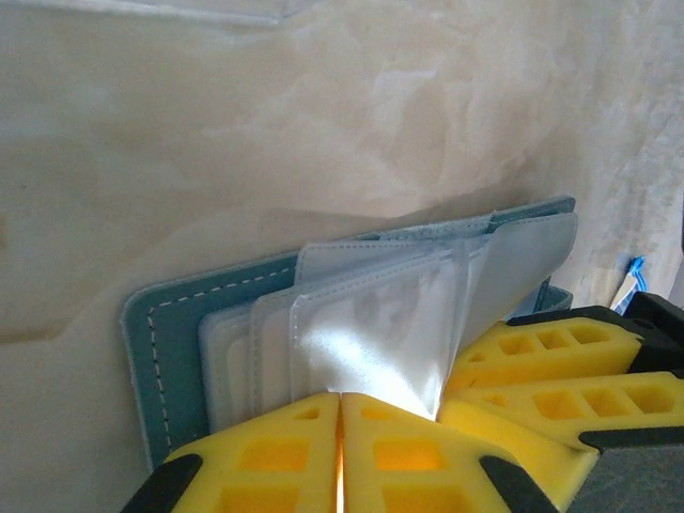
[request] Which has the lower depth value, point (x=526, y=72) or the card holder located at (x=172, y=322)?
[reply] card holder located at (x=172, y=322)
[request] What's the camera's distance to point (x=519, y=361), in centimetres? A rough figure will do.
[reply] 13
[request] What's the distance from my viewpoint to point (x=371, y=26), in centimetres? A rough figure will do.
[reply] 8
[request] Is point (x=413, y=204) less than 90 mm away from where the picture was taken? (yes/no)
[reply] no
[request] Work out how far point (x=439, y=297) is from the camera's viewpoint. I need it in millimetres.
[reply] 112
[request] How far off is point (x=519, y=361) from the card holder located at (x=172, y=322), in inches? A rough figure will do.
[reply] 4
